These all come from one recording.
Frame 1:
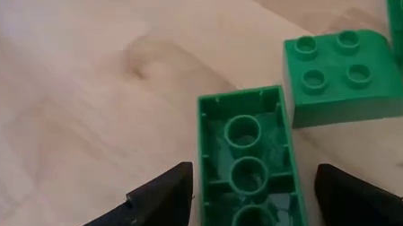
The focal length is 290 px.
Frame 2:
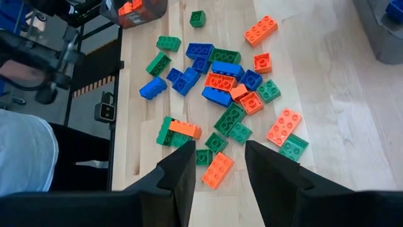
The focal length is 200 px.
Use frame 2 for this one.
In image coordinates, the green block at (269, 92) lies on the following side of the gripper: right.
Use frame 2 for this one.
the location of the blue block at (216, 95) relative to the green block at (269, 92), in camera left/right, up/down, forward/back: 97 millimetres left, 3 millimetres down and 33 millimetres forward
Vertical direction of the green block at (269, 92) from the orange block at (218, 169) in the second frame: up
